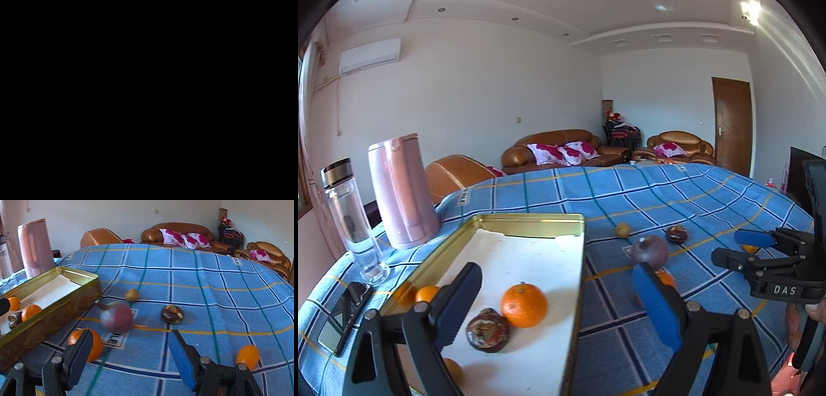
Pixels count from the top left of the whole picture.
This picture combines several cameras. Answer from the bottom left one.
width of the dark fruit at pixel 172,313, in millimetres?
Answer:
Approx. 38 millimetres.
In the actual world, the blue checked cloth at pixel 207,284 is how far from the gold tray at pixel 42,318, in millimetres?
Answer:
Approx. 369 millimetres.
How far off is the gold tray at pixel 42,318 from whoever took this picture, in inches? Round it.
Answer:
Approx. 7 inches.
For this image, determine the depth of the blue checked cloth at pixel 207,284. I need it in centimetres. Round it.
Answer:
Approx. 32 centimetres.
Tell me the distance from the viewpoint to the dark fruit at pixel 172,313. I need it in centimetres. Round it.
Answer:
Approx. 22 centimetres.
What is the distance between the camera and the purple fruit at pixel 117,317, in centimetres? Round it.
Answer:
Approx. 19 centimetres.
